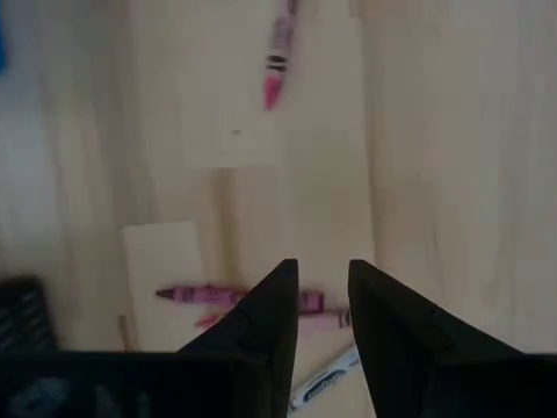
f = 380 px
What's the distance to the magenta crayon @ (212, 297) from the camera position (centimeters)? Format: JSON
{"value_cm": 20.3}
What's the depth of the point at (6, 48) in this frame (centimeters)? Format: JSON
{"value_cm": 19.9}
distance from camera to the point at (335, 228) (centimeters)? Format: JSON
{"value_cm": 19.4}
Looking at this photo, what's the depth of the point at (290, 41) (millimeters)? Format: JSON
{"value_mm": 181}
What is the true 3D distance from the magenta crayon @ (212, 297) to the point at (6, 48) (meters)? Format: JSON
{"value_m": 0.167}
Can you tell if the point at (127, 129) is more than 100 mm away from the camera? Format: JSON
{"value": true}
